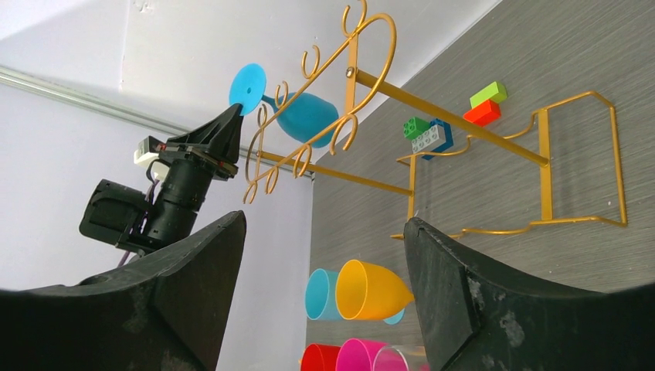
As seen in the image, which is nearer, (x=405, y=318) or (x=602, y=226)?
(x=602, y=226)

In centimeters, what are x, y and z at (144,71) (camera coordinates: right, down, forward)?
(-44.6, -27.7, 79.7)

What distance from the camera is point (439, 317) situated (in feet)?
0.339

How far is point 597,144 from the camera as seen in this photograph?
401 mm

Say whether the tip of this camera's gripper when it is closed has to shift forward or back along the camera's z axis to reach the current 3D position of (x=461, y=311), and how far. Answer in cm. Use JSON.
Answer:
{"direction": "back", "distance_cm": 6.4}

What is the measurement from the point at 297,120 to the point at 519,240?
0.354m

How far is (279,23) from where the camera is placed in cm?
68.1

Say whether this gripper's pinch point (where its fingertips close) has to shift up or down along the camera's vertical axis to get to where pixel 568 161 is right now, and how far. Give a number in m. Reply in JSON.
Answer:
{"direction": "up", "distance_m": 0.049}

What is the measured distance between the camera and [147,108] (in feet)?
2.986

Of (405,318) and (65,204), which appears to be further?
(65,204)

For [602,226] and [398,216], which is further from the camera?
[398,216]

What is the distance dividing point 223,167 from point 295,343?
68.0cm

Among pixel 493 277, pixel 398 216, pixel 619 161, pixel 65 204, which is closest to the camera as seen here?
pixel 493 277

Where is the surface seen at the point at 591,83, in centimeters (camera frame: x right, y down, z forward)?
(33.7, -13.3, 42.5)

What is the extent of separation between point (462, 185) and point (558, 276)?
0.203m

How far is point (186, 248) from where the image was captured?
0.333 feet

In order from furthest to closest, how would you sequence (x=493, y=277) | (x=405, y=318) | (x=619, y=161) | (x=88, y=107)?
(x=88, y=107), (x=405, y=318), (x=619, y=161), (x=493, y=277)

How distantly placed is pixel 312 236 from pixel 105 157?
0.593 meters

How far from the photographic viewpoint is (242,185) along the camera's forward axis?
104.0 centimetres

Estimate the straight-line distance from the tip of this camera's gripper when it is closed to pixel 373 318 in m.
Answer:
0.366

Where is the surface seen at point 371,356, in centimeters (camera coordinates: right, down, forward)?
(5.3, 21.2, 41.5)

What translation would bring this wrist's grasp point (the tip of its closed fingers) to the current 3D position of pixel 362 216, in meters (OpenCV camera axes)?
(0.082, 0.055, 0.648)

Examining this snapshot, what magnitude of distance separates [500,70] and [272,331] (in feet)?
2.712

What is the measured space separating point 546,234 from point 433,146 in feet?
0.791

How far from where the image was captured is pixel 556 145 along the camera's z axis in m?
0.443

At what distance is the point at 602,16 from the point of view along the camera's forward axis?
0.435m

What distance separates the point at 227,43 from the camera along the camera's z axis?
0.725 metres
